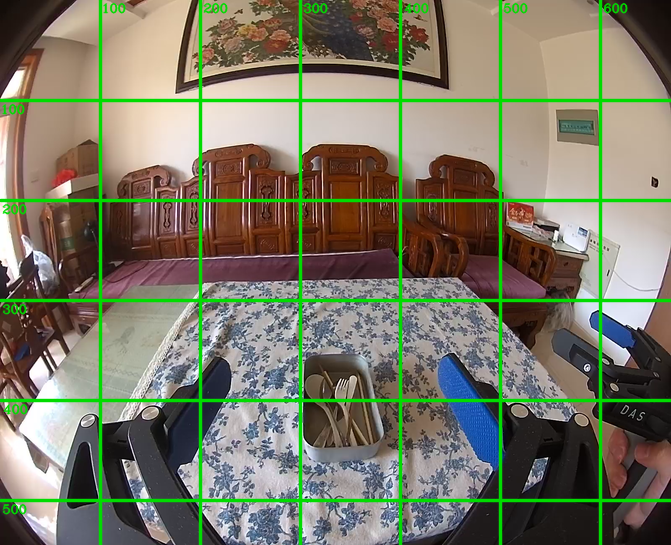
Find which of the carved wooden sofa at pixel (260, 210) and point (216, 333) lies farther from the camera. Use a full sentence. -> Ranking the carved wooden sofa at pixel (260, 210) and point (216, 333) by depth, the farther comes out as the carved wooden sofa at pixel (260, 210).
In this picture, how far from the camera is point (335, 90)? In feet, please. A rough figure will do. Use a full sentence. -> The distance between the lens and point (335, 90) is 4 feet.
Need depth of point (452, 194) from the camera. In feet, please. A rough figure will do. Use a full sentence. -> In this image, the depth of point (452, 194) is roughly 5 feet.
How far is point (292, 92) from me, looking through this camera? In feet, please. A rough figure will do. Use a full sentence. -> The depth of point (292, 92) is 4 feet.
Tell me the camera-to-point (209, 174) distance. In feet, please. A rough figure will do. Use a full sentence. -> The range from the camera to point (209, 174) is 5 feet.
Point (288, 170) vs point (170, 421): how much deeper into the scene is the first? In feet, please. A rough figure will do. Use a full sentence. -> Point (288, 170) is farther from the camera than point (170, 421) by 5 feet.
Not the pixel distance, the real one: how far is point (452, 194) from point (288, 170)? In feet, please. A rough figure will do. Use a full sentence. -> The segment joining point (452, 194) and point (288, 170) has a length of 3 feet.
